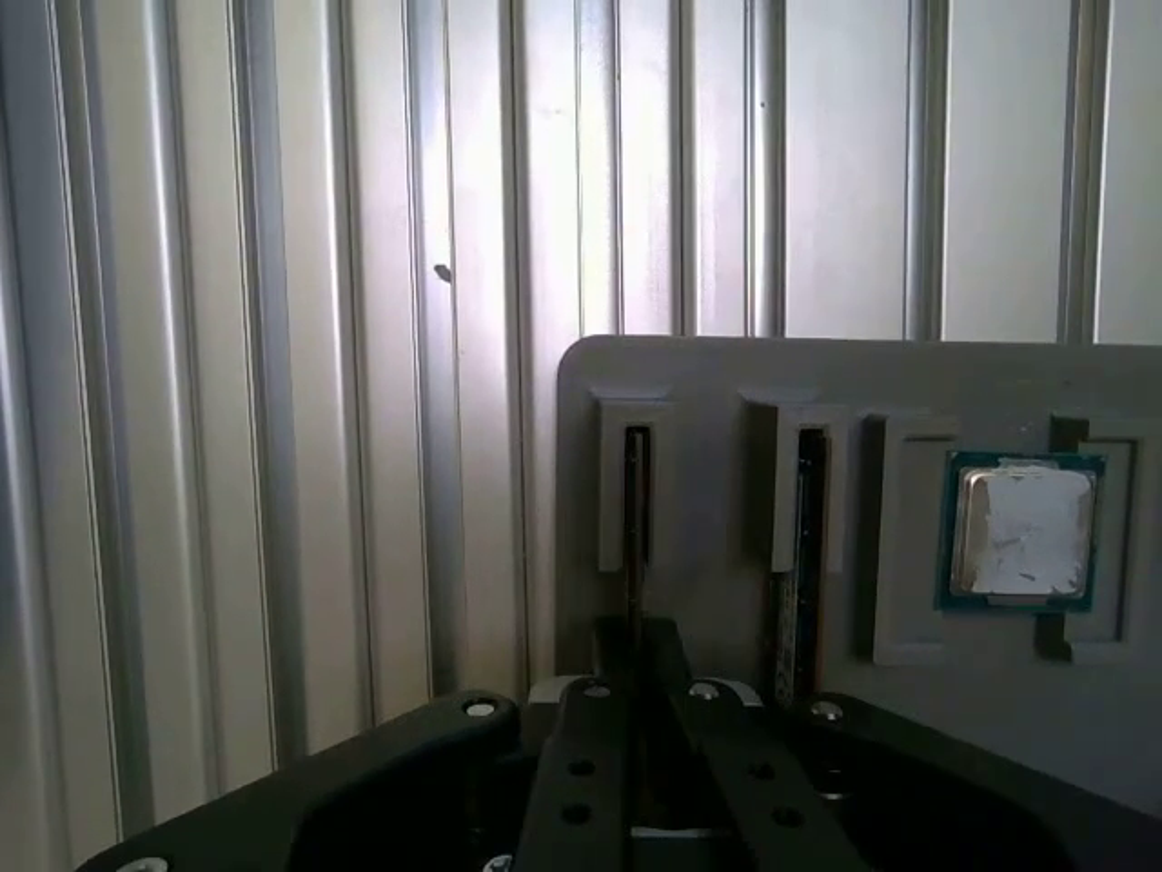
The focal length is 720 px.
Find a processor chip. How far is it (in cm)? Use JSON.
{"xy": [1019, 509], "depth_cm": 16.0}
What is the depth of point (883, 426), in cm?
16.3
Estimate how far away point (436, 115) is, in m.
0.167
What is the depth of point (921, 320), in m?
0.175
